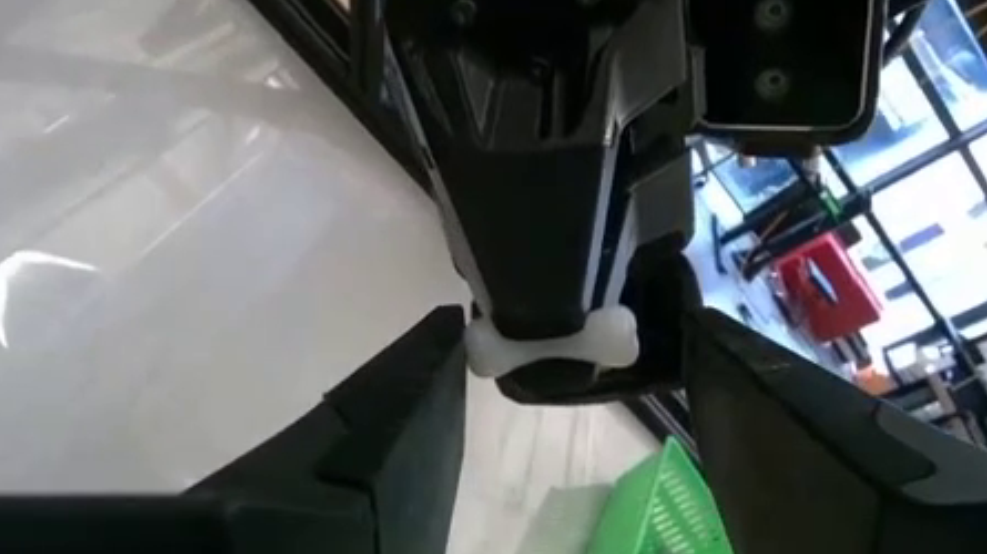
**What's the spacing between the jaw tips and the little white bone trinket at (557, 349) (centimetres)?**
Approx. 0.7 centimeters

